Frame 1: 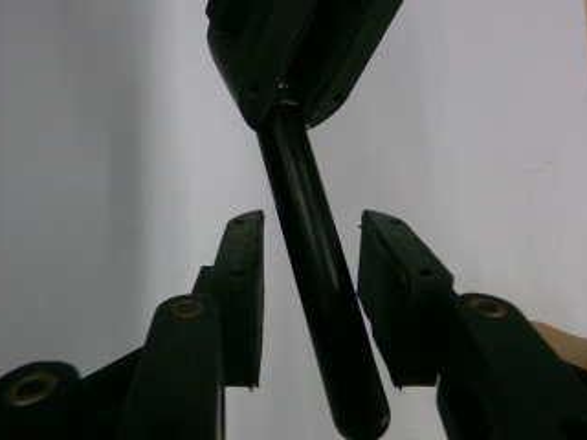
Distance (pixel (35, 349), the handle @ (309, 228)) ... 12.5 centimeters
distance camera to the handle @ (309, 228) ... 8.7 centimeters
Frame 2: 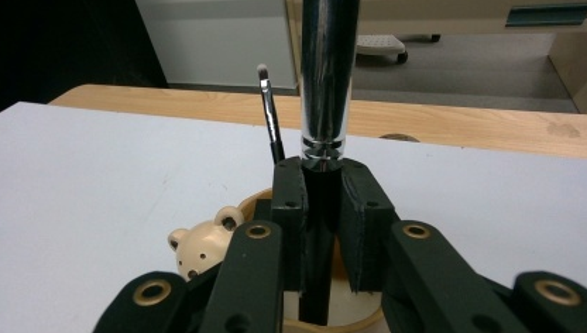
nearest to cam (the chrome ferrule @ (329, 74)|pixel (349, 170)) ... the chrome ferrule @ (329, 74)
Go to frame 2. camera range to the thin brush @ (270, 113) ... 13.1 centimeters
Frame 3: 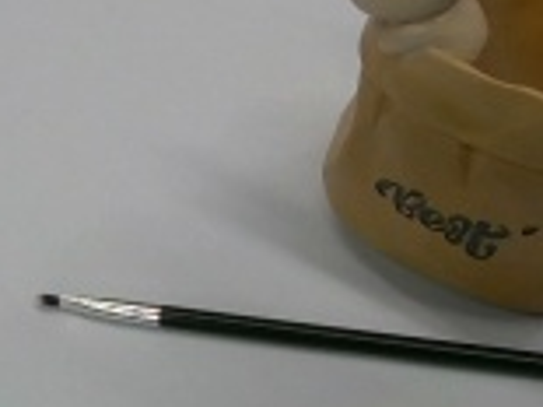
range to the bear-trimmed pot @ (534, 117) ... 16.0 centimeters
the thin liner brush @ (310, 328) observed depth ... 20.8 centimeters
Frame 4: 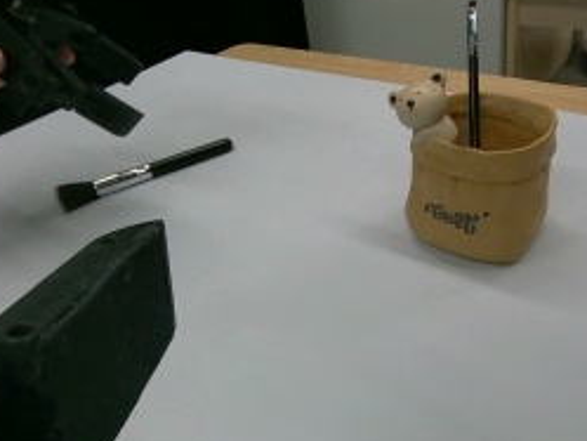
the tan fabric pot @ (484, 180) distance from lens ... 25.1 centimeters
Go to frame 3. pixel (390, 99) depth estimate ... 18.2 centimeters
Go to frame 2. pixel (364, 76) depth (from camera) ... 164.1 centimeters
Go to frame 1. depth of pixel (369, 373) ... 8.3 centimeters
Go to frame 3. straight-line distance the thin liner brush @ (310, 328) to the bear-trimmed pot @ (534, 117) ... 8.2 centimeters
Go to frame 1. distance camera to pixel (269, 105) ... 9.0 centimeters
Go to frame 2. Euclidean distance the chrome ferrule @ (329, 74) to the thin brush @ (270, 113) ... 6.0 centimeters
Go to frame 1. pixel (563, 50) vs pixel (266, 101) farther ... pixel (563, 50)
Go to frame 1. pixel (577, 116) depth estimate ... 37.6 centimeters
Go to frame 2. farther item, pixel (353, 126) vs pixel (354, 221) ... pixel (353, 126)
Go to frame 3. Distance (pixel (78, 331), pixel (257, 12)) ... 15.0 centimeters
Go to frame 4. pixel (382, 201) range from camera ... 35.7 centimeters
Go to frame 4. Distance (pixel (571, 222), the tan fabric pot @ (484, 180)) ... 9.1 centimeters
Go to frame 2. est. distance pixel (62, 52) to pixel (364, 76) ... 134.1 centimeters
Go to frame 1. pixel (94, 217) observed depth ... 16.1 centimeters
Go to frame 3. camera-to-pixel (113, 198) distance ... 23.9 centimeters
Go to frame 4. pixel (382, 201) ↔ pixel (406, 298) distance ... 9.5 centimeters
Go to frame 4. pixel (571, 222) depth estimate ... 29.9 centimeters
